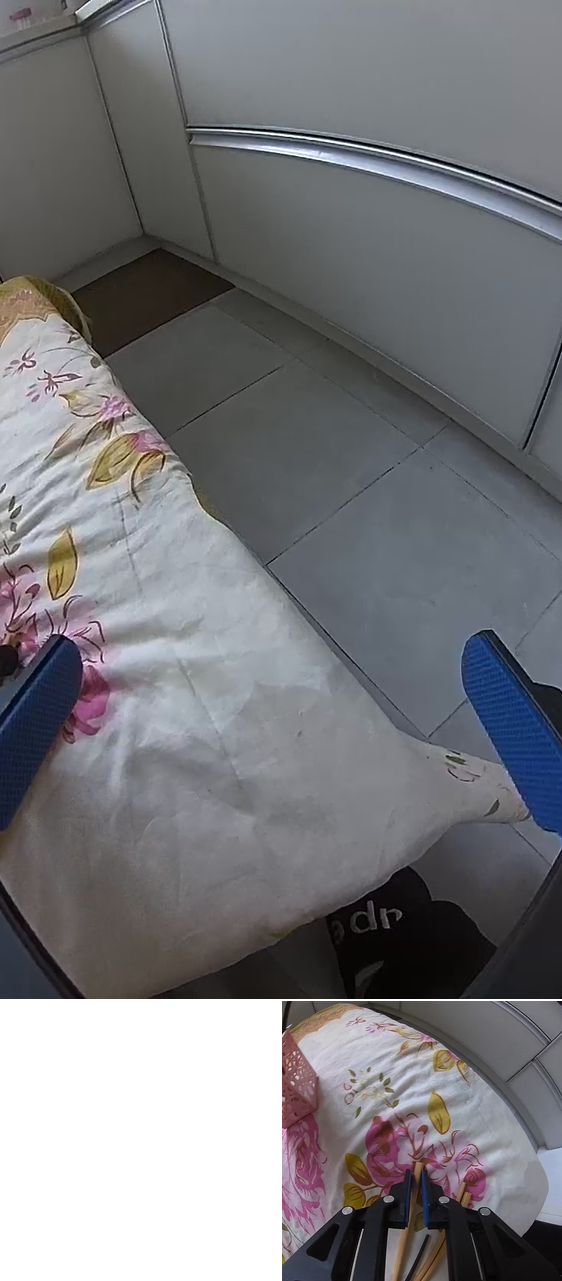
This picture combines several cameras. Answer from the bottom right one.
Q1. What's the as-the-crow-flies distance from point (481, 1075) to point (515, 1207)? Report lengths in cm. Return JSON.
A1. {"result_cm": 64.0}

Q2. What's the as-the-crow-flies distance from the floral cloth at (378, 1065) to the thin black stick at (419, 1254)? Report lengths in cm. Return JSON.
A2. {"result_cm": 23.2}

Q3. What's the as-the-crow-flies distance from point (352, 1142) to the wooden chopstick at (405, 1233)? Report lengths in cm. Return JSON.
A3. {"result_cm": 10.8}

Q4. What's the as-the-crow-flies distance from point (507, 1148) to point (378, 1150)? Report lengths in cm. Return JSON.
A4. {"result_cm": 15.5}

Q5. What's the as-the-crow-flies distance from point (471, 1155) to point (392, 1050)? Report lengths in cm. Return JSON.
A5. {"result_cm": 17.1}

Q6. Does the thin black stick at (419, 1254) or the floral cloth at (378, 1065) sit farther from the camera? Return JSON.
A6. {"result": "floral cloth"}

